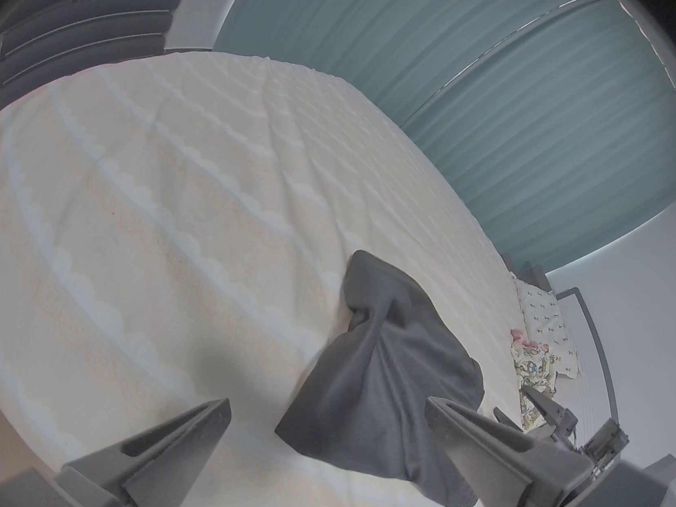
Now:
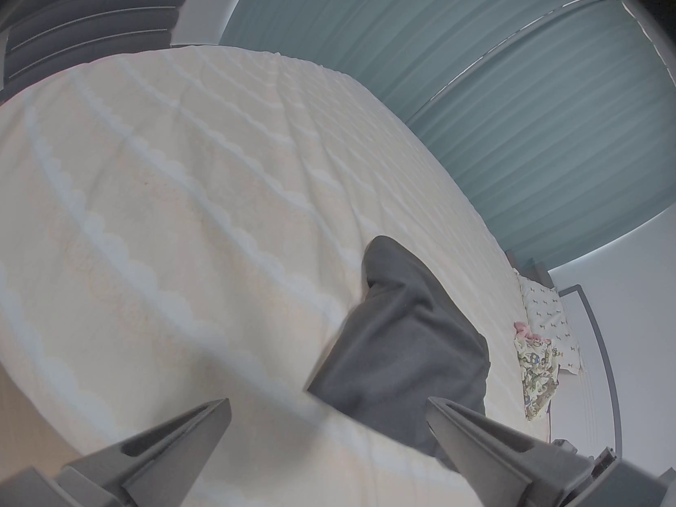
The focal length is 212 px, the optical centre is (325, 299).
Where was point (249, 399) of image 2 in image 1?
[219, 442]
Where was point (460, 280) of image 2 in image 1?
[454, 292]
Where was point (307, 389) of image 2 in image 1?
[279, 431]
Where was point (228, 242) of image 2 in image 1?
[196, 276]
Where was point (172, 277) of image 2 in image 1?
[137, 318]
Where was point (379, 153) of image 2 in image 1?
[370, 160]
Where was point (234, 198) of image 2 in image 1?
[204, 224]
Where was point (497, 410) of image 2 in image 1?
hidden
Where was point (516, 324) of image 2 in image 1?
[512, 331]
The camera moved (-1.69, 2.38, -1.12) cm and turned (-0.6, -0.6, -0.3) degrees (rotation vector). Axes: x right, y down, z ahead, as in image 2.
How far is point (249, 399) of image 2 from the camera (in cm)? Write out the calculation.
Same point in image 1: (219, 442)
Lens distortion: too large to triangulate
Depth by eye ≈ 11.7 cm
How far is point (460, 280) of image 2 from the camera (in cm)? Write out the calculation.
Same point in image 1: (454, 292)
Lens distortion: too large to triangulate
Depth by eye ≈ 39.4 cm
